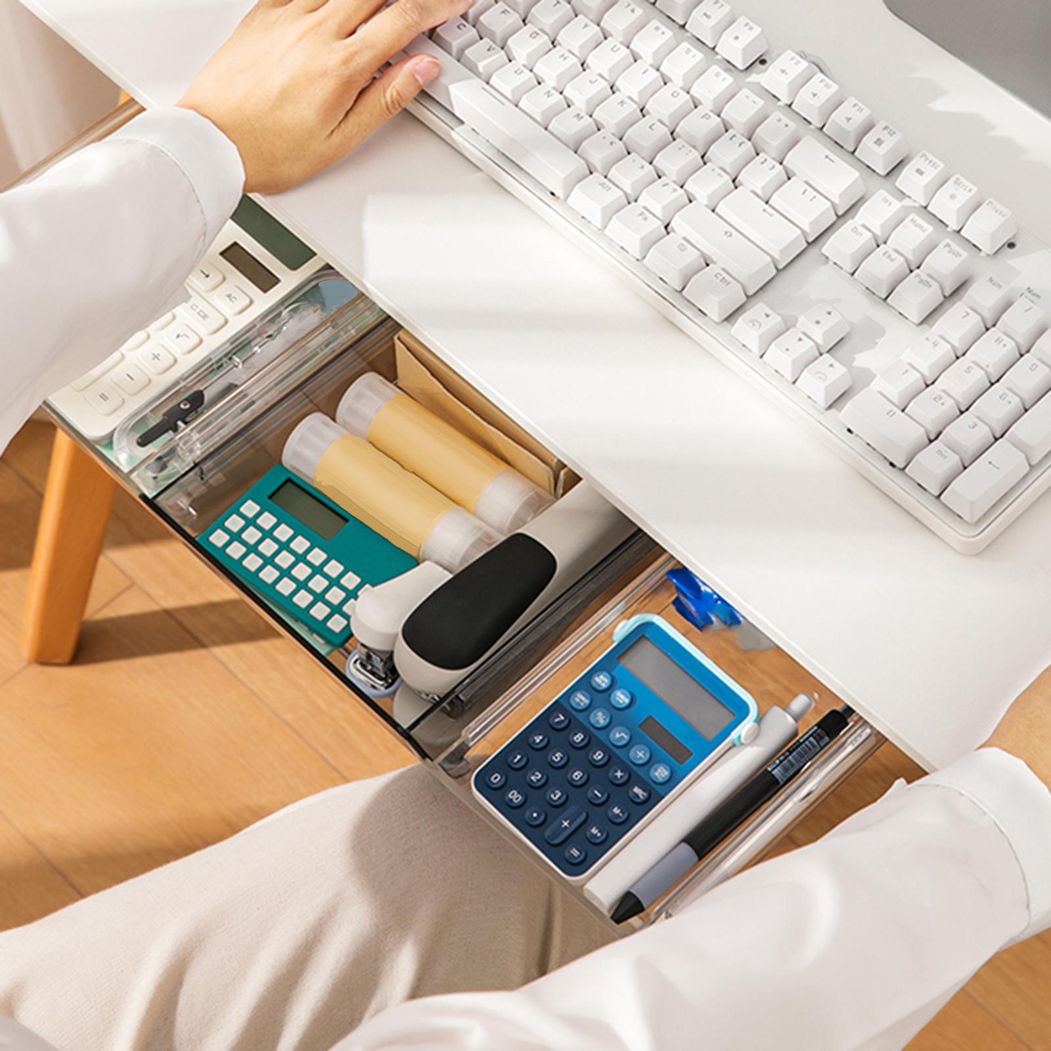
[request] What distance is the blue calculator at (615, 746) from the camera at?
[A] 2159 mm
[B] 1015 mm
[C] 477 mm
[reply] B
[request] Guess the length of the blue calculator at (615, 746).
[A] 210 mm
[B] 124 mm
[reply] B
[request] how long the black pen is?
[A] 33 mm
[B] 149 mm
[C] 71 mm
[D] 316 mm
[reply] B
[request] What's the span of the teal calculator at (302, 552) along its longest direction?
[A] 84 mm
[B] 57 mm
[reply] A
